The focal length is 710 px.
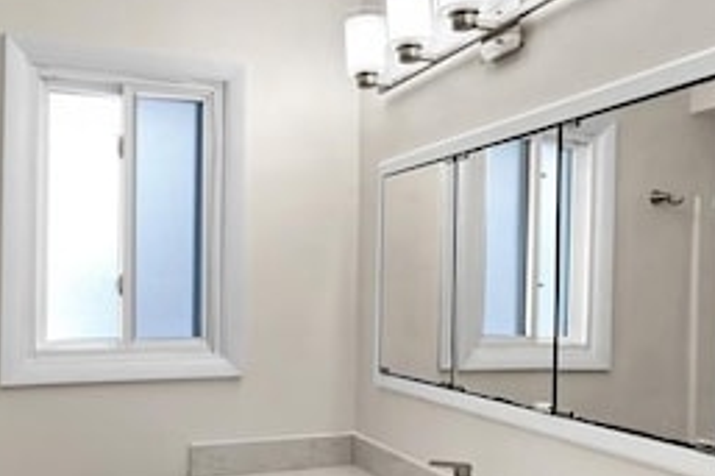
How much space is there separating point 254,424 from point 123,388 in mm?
427

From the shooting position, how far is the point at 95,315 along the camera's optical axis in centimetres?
213

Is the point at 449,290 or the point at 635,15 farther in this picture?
the point at 449,290

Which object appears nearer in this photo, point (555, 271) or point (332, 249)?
point (555, 271)

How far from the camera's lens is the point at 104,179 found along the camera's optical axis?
2161 mm

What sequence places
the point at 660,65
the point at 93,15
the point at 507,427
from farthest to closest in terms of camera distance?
the point at 93,15
the point at 507,427
the point at 660,65

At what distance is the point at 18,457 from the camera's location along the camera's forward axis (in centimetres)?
187

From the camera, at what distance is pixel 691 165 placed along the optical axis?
1.28 metres

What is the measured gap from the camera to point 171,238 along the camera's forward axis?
7.33 ft

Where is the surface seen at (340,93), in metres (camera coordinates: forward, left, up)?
(2.38, 0.07, 0.47)

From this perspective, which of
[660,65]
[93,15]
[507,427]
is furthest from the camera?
[93,15]

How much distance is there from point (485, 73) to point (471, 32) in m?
0.11

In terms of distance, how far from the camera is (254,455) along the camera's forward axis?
215cm

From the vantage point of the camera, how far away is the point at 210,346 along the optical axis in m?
2.20

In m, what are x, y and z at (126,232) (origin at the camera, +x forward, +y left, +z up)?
(2.16, 0.74, 0.01)

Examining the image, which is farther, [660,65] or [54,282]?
[54,282]

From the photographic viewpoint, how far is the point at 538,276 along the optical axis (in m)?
1.62

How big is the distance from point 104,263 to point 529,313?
1.29 metres

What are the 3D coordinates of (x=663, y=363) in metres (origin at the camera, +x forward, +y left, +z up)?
(1.30, -0.53, -0.23)

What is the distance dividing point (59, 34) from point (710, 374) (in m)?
1.81

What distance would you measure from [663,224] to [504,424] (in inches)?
23.3

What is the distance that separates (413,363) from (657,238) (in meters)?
0.86

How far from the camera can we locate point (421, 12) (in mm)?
1895
